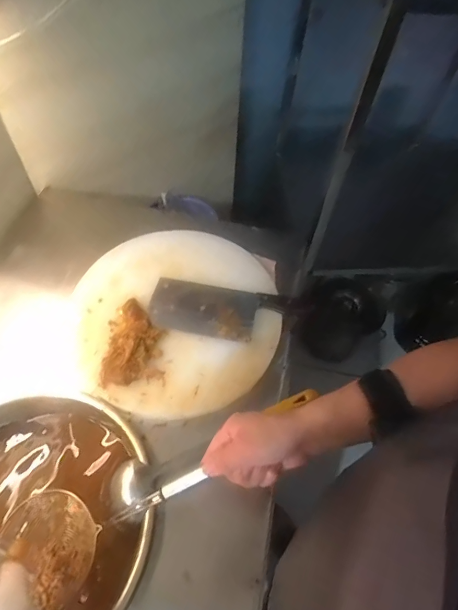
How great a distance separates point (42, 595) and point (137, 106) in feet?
4.082

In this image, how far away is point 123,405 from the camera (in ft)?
2.034

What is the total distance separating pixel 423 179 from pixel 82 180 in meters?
1.192

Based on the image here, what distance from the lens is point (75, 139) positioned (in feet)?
4.268

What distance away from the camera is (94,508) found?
0.619 m

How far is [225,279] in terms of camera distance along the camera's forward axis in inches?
29.46

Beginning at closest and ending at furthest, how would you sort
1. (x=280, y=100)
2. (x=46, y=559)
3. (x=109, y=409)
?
(x=46, y=559)
(x=109, y=409)
(x=280, y=100)

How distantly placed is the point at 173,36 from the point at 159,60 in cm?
8.3

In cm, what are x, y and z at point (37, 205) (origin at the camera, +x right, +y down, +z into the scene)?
(-42.1, -21.8, 86.3)

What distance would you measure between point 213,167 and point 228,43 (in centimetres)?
42.7

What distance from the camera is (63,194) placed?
0.890 m

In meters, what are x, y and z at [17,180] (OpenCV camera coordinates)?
(-0.433, -0.255, 0.802)

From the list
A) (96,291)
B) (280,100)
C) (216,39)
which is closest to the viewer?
(96,291)

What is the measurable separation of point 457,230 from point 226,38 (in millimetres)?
1131

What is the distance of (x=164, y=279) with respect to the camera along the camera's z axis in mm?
738

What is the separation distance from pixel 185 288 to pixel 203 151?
2.713 feet

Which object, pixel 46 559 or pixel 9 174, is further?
pixel 9 174

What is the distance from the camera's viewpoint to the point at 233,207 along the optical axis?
1.547 meters

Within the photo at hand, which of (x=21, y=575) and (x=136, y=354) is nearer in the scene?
(x=21, y=575)

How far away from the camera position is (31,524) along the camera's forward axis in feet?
1.799

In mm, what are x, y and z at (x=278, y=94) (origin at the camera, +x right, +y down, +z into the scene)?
(150, -640, 1180)

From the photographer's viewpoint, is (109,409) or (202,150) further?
(202,150)

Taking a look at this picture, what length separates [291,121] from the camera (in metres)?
1.288
